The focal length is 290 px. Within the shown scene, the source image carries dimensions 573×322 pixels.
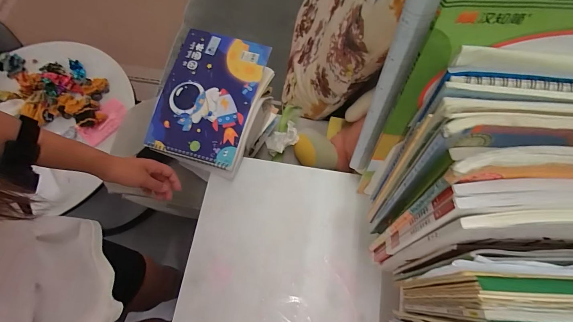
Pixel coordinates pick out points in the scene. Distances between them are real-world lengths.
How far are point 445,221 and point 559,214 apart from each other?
0.220ft

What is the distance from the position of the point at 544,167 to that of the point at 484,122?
0.139 feet

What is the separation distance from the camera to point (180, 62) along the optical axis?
62.0 centimetres

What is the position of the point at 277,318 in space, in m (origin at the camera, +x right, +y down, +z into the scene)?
(-0.017, 0.279, 0.514)

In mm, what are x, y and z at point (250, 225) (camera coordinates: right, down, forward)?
(-71, 127, 571)

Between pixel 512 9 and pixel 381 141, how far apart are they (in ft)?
0.501

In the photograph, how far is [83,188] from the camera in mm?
890

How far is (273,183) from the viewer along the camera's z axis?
0.597 metres

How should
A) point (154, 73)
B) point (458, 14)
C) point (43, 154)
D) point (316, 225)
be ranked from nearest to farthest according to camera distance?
point (458, 14) < point (43, 154) < point (316, 225) < point (154, 73)

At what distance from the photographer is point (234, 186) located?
1.939ft

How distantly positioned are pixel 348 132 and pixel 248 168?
0.259 meters

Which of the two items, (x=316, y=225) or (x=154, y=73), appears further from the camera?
(x=154, y=73)

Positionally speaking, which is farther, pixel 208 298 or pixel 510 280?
pixel 208 298

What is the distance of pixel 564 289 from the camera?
0.736 ft

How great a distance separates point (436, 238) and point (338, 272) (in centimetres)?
33.0

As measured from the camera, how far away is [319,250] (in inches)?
21.64

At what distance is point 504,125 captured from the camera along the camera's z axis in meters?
0.195

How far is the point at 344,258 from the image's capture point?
1.766ft

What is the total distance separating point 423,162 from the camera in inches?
9.19

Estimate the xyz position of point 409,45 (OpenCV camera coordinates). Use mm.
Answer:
(102, -96, 242)

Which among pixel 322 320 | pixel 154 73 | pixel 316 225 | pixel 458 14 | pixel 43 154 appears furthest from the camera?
pixel 154 73

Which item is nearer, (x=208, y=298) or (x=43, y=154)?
(x=43, y=154)

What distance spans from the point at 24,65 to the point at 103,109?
1.210ft
